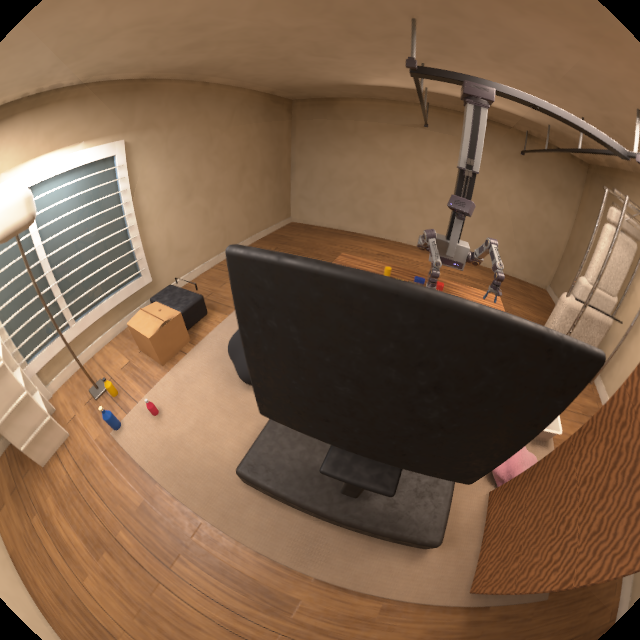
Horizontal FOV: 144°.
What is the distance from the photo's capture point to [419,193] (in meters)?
4.148

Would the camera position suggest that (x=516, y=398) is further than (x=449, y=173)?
No

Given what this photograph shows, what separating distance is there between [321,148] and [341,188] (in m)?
0.952

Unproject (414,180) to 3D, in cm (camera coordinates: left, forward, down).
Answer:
(-175.9, 404.3, -259.7)

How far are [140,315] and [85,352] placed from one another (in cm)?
94.4

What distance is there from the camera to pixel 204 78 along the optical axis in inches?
77.25

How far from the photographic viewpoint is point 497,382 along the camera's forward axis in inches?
21.51

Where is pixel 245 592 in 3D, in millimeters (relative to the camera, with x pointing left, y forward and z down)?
(419, 797, 1534)

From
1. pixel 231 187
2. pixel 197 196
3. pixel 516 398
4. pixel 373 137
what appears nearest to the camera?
pixel 516 398

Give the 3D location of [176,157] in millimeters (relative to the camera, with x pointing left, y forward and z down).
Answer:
(1791, 2381, -2028)

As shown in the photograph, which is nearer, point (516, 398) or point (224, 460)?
point (516, 398)

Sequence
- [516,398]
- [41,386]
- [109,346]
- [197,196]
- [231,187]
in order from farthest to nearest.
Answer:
[231,187] → [197,196] → [109,346] → [41,386] → [516,398]

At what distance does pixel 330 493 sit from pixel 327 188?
16.994 ft

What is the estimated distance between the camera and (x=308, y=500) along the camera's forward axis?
1156 mm

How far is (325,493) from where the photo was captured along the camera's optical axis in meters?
1.193

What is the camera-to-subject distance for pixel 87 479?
1.095 m

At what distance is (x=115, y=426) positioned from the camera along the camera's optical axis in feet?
4.801

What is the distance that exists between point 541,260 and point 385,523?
5352mm

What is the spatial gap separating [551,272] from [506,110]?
334.5 cm

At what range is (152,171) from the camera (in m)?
2.168

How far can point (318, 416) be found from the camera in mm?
976

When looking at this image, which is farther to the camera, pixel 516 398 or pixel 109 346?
pixel 109 346

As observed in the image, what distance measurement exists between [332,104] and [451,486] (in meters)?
5.772
